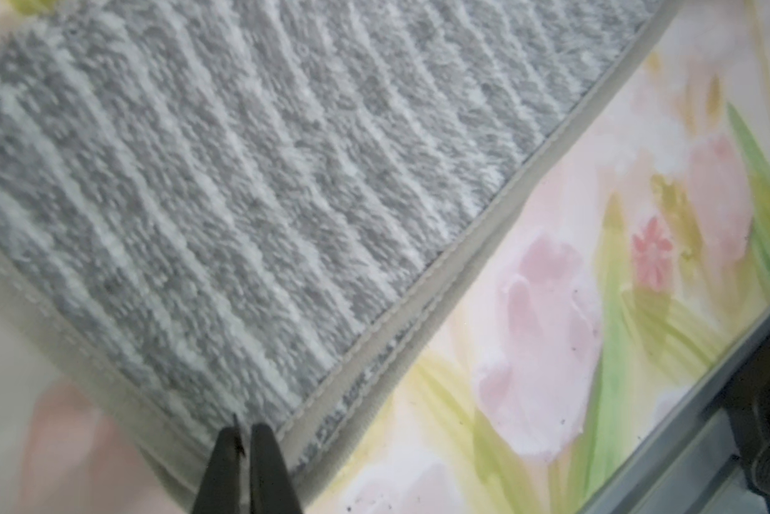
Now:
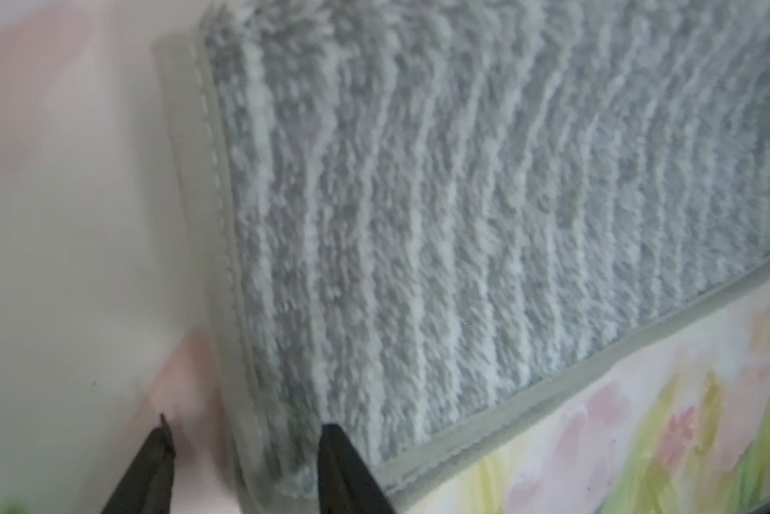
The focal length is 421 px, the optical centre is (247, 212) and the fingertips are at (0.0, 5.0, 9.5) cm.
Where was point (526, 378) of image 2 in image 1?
[419, 259]
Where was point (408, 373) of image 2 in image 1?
[272, 312]
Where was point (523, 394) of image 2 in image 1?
[428, 274]
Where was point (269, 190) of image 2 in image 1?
[38, 224]
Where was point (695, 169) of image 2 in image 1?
out of view
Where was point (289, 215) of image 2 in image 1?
[77, 235]
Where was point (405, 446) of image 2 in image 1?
[318, 376]
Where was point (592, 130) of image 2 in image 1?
[357, 18]
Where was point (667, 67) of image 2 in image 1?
out of view
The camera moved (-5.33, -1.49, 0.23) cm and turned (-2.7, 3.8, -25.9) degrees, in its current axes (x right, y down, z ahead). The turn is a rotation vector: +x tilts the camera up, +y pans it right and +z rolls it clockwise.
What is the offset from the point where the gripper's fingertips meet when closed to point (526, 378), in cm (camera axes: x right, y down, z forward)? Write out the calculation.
Same point in image 1: (419, 259)
Lens distortion: small
With the camera's turn undone = (419, 259) rotated by (2.7, -3.8, 25.9) degrees = (355, 301)
Shift in x = 355 - 526 = -171 px
Pixels from centre = 355 - 247 = 108 px
Depth = (focal length * move right - pixels from centre * move ahead) / shift = (421 * (-5.33) - 108 * 0.23) / (-171) = (-2243.93 - 24.84) / (-171) = -2268.77 / (-171) = 13.3 cm
Right of the camera: about 8.9 cm
Down from the camera: about 4.9 cm
From the fingertips = (right, down, depth) - fingertips = (8.9, 4.9, 13.3) - (0.0, 5.0, 9.5) = (8.9, -0.1, 3.8) cm
Between the fingers? no
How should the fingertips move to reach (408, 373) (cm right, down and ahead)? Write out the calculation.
Same point in image 1: (272, 312)
Lens distortion: small
With the camera's turn undone = (272, 312) rotated by (2.7, -3.8, 25.9) degrees = (203, 287)
Shift in x = 203 - 408 = -205 px
Pixels from centre = 203 - 247 = -44 px
Depth = (focal length * move right - pixels from centre * move ahead) / shift = (421 * (-5.33) - (-44) * 0.23) / (-205) = (-2243.93 - (-10.12)) / (-205) = -2233.81 / (-205) = 10.9 cm
Right of the camera: about 4.2 cm
Down from the camera: about 3.9 cm
From the fingertips = (right, down, depth) - fingertips = (4.2, 3.9, 10.9) - (0.0, 5.0, 9.5) = (4.2, -1.1, 1.4) cm
Between the fingers? no
